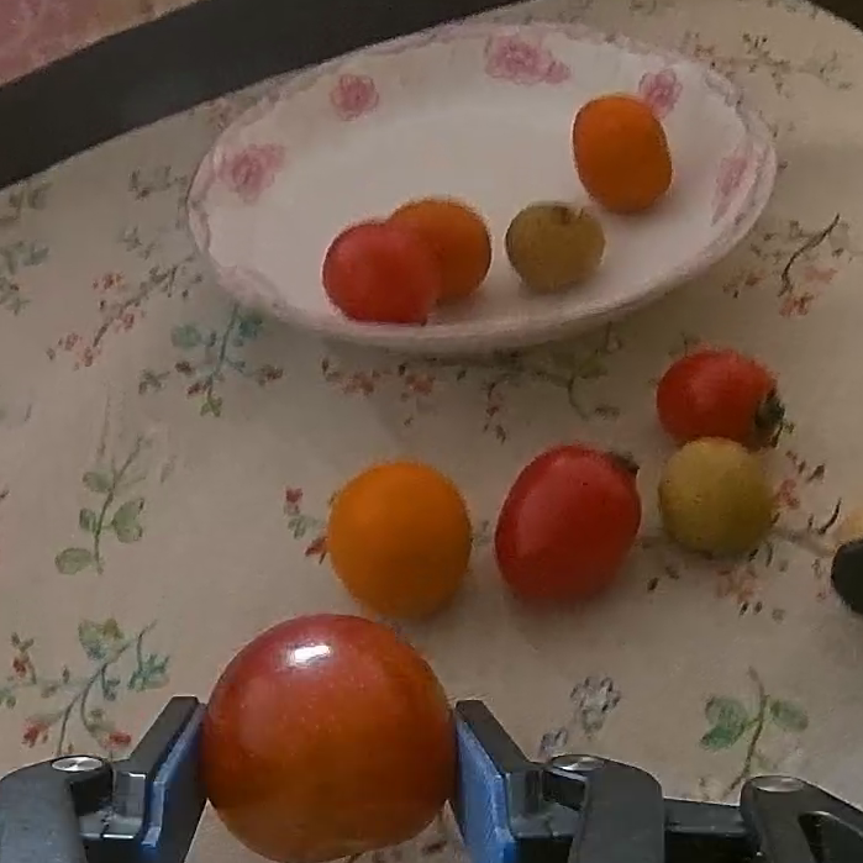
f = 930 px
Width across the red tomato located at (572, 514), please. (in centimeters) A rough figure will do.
3
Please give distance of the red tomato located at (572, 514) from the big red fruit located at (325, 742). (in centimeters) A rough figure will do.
8
